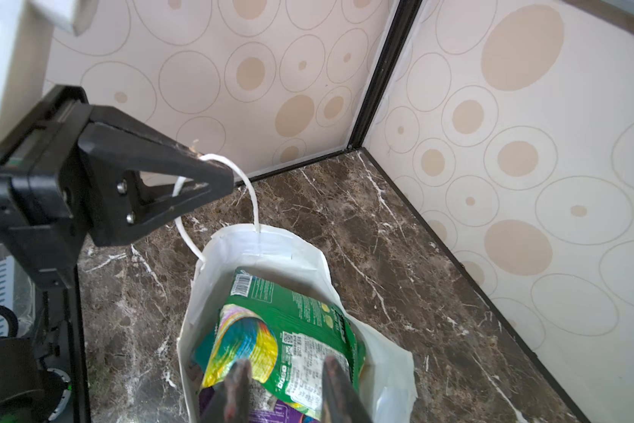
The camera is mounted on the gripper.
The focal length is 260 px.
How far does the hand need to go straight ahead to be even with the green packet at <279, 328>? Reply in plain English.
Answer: In the gripper's forward direction, the gap from the tips to the green packet at <279, 328> measures 10.9 centimeters.
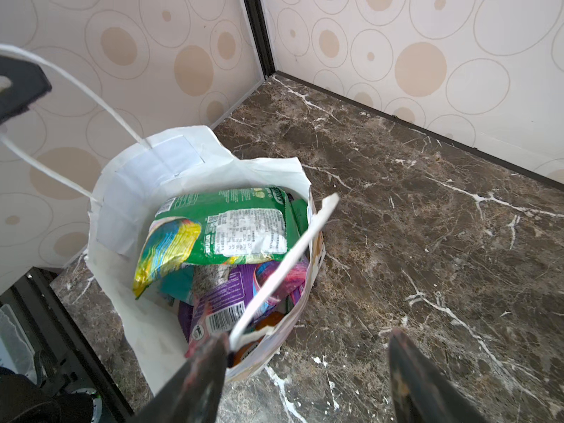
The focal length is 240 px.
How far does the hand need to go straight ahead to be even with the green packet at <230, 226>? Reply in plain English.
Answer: In the gripper's forward direction, the gap from the tips to the green packet at <230, 226> measures 12.5 centimeters.
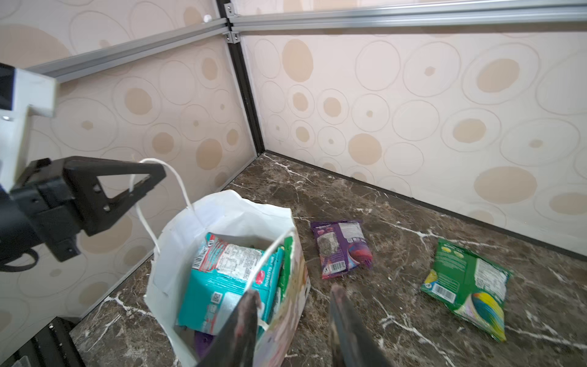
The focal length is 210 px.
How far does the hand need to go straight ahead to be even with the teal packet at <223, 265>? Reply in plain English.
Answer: In the gripper's forward direction, the gap from the tips to the teal packet at <223, 265> measures 16.3 centimeters.
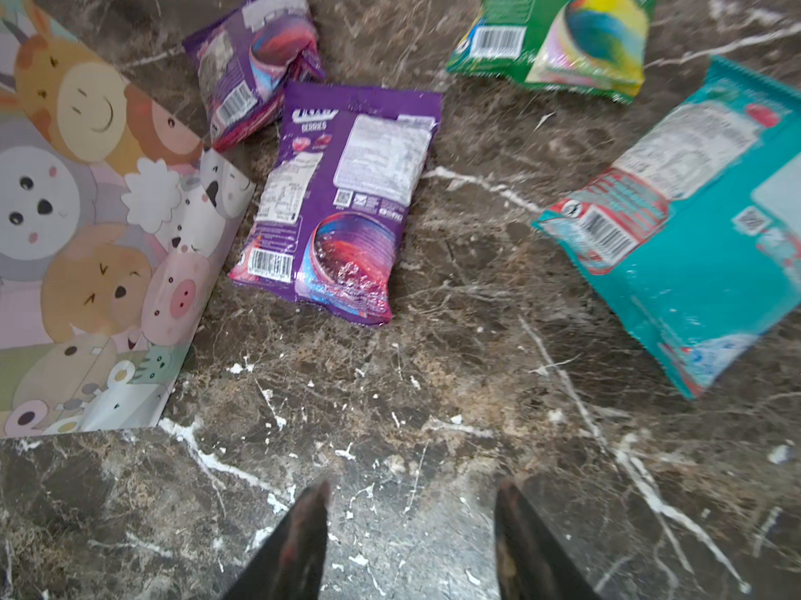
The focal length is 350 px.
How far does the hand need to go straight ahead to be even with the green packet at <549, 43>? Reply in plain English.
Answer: In the gripper's forward direction, the gap from the tips to the green packet at <549, 43> measures 22.1 centimeters.
